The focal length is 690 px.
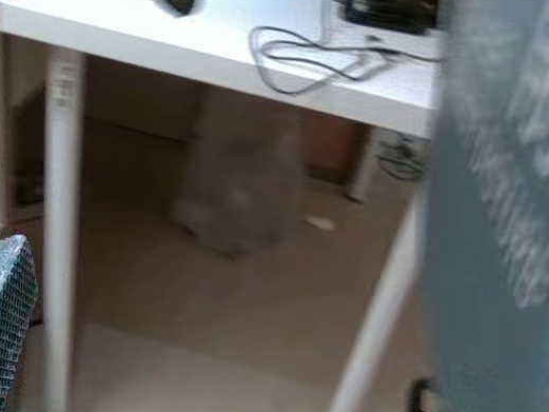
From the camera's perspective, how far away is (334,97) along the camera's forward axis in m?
0.76

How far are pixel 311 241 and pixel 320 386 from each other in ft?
1.71

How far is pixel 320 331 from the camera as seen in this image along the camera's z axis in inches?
60.29

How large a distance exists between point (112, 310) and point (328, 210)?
794 mm

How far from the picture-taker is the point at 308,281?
1675 millimetres

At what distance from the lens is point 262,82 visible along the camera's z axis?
75.4 cm

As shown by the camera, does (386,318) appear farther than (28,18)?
Yes

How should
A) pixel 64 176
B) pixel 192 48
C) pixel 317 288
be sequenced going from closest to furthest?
1. pixel 192 48
2. pixel 64 176
3. pixel 317 288

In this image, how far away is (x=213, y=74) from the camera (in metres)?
0.76

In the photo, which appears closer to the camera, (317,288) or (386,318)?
(386,318)

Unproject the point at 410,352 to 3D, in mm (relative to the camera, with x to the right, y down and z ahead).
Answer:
(306, 335, 1560)

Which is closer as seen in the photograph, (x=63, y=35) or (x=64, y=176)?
(x=63, y=35)

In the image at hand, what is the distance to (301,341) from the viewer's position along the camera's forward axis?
147.8 cm

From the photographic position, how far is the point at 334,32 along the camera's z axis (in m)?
0.90

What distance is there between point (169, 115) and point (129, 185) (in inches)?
12.71

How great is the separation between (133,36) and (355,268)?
114.4 centimetres

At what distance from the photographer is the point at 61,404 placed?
3.634 ft

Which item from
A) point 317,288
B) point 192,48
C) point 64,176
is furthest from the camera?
point 317,288

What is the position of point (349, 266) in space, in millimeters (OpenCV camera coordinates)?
(188, 157, 1780)

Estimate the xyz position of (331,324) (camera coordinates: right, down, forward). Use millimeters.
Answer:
(127, 271, 1563)

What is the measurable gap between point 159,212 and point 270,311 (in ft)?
1.35

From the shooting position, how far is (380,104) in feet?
2.48

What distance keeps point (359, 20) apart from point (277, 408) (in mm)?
728
